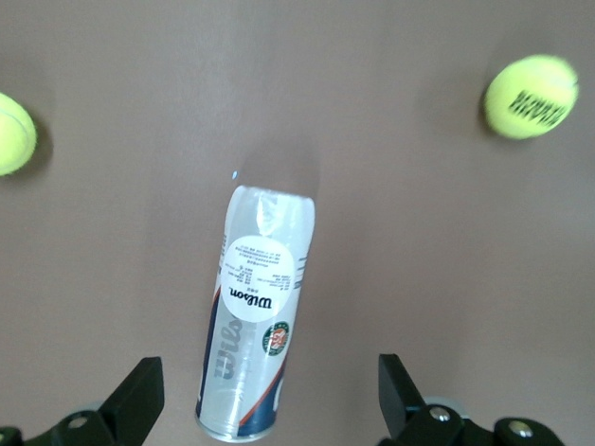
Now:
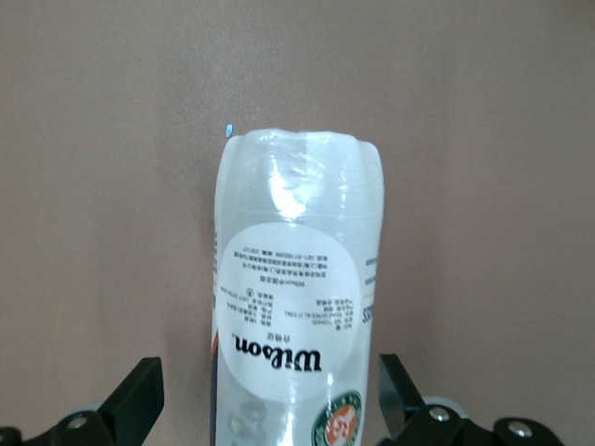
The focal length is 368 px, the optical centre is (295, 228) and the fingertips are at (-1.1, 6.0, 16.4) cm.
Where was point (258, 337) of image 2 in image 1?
[242, 289]
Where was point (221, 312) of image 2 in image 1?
[224, 276]
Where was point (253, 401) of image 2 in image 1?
[235, 320]
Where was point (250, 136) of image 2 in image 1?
[251, 191]
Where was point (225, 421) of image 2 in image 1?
[219, 330]
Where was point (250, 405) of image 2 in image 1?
[234, 322]
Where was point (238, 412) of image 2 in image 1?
[227, 326]
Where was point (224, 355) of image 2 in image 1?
[223, 297]
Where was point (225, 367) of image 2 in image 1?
[222, 303]
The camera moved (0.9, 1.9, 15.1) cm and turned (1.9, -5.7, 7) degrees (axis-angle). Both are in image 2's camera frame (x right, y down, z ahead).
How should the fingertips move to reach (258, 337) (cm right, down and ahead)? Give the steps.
Match in image 1: (242, 289)
Lens distortion: small
With the camera's turn undone = (242, 289) rotated by (-1.9, 5.7, -7) degrees = (287, 305)
Shift in y = 305 - 337 = -32 px
Pixels from centre = 305 - 228 = 77 px
Depth = (focal length · move down - pixels from centre · move ahead) / shift = (368 · 1.9 - 77 · 15.1) / (-32) = (699.2 - 1162.7) / (-32) = -463.5 / (-32) = 14.5 cm
Right of the camera = (x - centre x) · depth / focal length = (258 - 295) · 14.5 / 368 = -1.5 cm
Down from the camera = (y - centre y) · depth / focal length = (337 - 228) · 14.5 / 368 = 4.3 cm
From the fingertips = (right, down, depth) - fingertips = (-1.5, 4.3, 14.5) - (-1.1, 6.0, 16.4) = (-0.4, -1.7, -1.9) cm
Would the fingertips close on that exact spot? no
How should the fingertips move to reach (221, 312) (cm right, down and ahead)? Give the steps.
Match in image 1: (224, 276)
Lens distortion: small
With the camera's turn undone = (224, 276) rotated by (-1.9, 5.7, -7) degrees = (268, 294)
Shift in x = 268 - 221 = 47 px
Pixels from centre = 268 - 295 = -27 px
Depth = (focal length · move right - pixels from centre · move ahead) / shift = (368 · 0.9 - (-27) · 15.1) / 47 = (331.2 - (-407.7)) / 47 = 738.9 / 47 = 15.7 cm
Right of the camera = (x - centre x) · depth / focal length = (221 - 295) · 15.7 / 368 = -3.2 cm
Down from the camera = (y - centre y) · depth / focal length = (312 - 228) · 15.7 / 368 = 3.6 cm
From the fingertips = (right, down, depth) - fingertips = (-3.2, 3.6, 15.7) - (-1.1, 6.0, 16.4) = (-2.1, -2.4, -0.7) cm
Would the fingertips close on that exact spot? no
